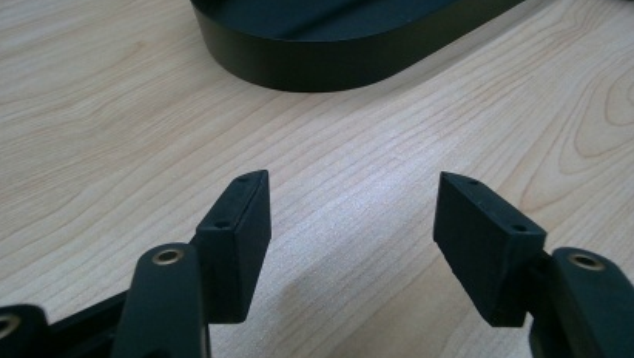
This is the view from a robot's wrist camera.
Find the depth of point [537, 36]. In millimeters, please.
Estimated at 201 mm.
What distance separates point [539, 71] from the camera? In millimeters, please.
183 mm.
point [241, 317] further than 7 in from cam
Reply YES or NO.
NO
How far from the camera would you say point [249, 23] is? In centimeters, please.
I'd estimate 22 cm.
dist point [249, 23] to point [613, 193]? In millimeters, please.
Close to 214 mm.
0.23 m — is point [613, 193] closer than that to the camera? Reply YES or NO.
YES
